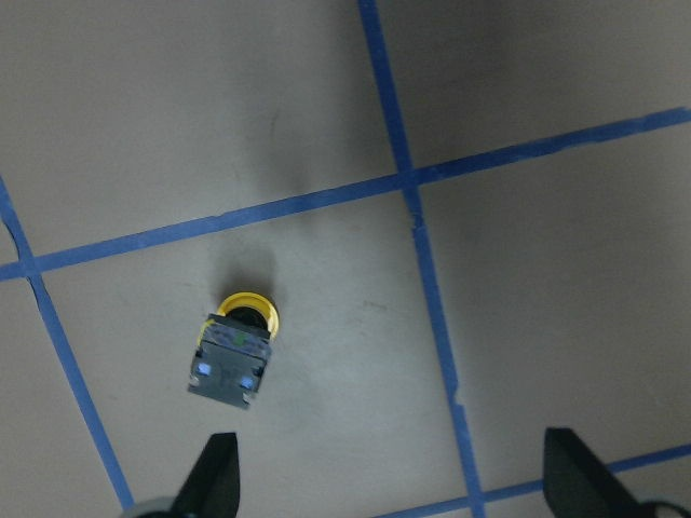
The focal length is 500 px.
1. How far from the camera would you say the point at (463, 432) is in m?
0.324
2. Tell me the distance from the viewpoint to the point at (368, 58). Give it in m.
0.269
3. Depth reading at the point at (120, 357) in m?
0.303
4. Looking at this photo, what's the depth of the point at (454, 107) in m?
0.277
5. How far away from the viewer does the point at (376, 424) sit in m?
0.320
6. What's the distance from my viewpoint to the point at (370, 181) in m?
0.285
